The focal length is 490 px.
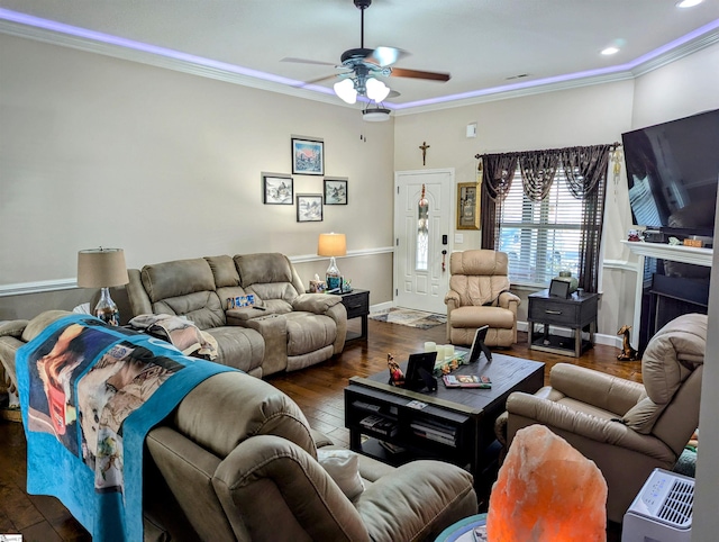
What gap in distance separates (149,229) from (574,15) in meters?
4.02

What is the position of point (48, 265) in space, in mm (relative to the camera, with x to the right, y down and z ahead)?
(-2571, -42, 4020)

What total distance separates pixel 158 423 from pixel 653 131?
443cm

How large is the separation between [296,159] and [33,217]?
9.25 feet

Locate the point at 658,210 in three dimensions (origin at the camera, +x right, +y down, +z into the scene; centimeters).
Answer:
(274, -55, 444)

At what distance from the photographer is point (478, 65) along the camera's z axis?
193 inches

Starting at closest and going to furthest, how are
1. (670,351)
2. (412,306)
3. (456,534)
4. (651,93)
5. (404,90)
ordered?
1. (456,534)
2. (670,351)
3. (651,93)
4. (404,90)
5. (412,306)

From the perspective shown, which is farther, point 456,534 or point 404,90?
point 404,90

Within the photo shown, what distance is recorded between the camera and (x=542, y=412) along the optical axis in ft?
7.73

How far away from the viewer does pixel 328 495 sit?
127 centimetres

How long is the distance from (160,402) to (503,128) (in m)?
5.61

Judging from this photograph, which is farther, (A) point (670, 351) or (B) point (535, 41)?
(B) point (535, 41)

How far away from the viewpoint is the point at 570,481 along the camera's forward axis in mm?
893

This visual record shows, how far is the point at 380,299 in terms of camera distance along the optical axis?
285 inches

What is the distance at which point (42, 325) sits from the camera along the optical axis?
7.39ft

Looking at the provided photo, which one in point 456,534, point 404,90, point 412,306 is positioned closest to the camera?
point 456,534

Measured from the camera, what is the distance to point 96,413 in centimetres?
162

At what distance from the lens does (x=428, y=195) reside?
683cm

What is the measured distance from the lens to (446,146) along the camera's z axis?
6582mm

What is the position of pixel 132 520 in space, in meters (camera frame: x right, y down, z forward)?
(-0.69, 0.75, 1.47)

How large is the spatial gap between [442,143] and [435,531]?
18.8 ft

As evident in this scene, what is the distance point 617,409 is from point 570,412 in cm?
57

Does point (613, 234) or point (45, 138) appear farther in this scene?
point (613, 234)
